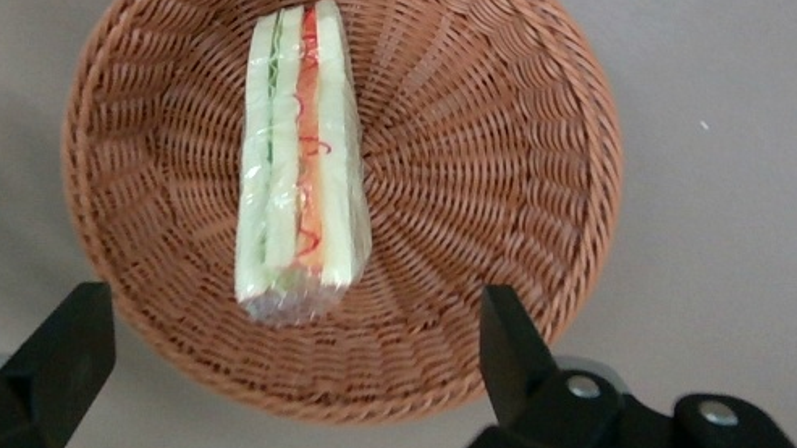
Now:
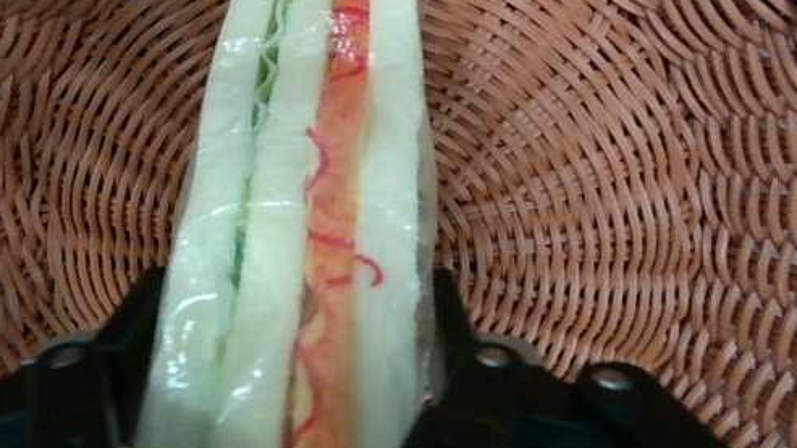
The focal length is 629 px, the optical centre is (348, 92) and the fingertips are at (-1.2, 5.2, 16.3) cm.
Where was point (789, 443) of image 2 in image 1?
[571, 223]
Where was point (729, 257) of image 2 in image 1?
[538, 135]
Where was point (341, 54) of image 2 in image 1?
[306, 58]
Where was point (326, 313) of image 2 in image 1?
[308, 165]
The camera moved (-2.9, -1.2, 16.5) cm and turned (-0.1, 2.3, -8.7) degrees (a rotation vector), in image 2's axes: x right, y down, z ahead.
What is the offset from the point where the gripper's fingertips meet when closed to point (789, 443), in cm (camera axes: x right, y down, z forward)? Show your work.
In image 1: (571, 223)
Lens distortion: small
Without the rotation = (571, 223) rotated by (0.1, -2.3, 8.7) degrees = (521, 250)
Disparity in x = 521 - 789 = -268 px
Pixels from centre = 521 - 348 = 173 px
Depth = (focal length × move right - pixels from centre × move ahead) / disparity = (629 × (-2.9) - 173 × 16.5) / (-268) = (-1824.1 - 2854.5) / (-268) = -4678.6 / (-268) = 17.5 cm
Right of the camera = (x - centre x) × depth / focal length = (789 - 348) × 17.5 / 629 = 12.3 cm
Down from the camera = (y - centre y) × depth / focal length = (443 - 92) × 17.5 / 629 = 9.8 cm
From the fingertips = (right, down, depth) - fingertips = (12.3, 9.8, 17.5) - (-1.2, 5.2, 16.3) = (13.5, 4.6, 1.2) cm
Between the fingers? no
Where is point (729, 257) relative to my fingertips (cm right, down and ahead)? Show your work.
In image 1: (538, 135)
Lens distortion: small
Without the rotation = (538, 135) rotated by (0.1, -2.3, 8.7) degrees = (502, 159)
Disparity in x = 502 - 729 = -227 px
Pixels from centre = 502 - 348 = 154 px
Depth = (focal length × move right - pixels from centre × move ahead) / disparity = (629 × (-2.9) - 154 × 16.5) / (-227) = (-1824.1 - 2541) / (-227) = -4365.1 / (-227) = 19.2 cm
Right of the camera = (x - centre x) × depth / focal length = (729 - 348) × 19.2 / 629 = 11.6 cm
Down from the camera = (y - centre y) × depth / focal length = (257 - 92) × 19.2 / 629 = 5.0 cm
From the fingertips = (right, down, depth) - fingertips = (11.6, 5.0, 19.2) - (-1.2, 5.2, 16.3) = (12.8, -0.2, 2.9) cm
Between the fingers? no
